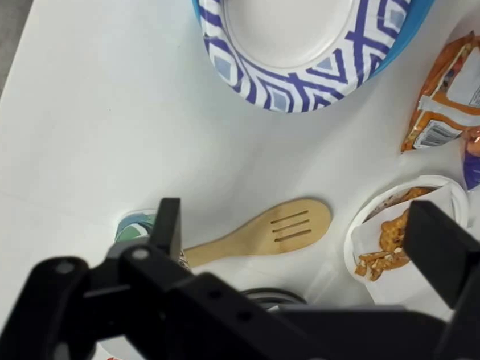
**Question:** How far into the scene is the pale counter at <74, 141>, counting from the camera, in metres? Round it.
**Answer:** The pale counter at <74, 141> sits about 0.35 metres away.

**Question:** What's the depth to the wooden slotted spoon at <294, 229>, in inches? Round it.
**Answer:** Around 17 inches.

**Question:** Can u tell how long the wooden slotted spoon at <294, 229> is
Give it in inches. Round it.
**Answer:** Approximately 6 inches.

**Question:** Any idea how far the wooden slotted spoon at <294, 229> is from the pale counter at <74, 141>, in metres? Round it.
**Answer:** Straight line: 0.23 metres.

